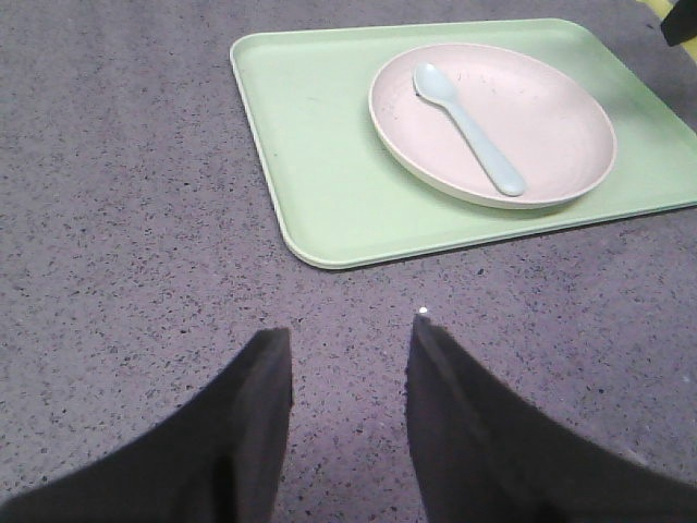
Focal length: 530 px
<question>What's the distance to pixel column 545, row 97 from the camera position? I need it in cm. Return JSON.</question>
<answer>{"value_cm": 48}</answer>
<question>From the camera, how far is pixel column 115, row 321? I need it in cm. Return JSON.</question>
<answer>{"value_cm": 31}</answer>
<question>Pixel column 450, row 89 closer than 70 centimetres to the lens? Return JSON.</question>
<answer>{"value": true}</answer>
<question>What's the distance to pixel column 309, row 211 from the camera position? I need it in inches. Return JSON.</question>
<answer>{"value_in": 15}</answer>
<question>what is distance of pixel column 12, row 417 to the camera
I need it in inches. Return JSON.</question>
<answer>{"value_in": 11}</answer>
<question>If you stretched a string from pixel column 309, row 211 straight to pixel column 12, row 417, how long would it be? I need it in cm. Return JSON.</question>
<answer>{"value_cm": 21}</answer>
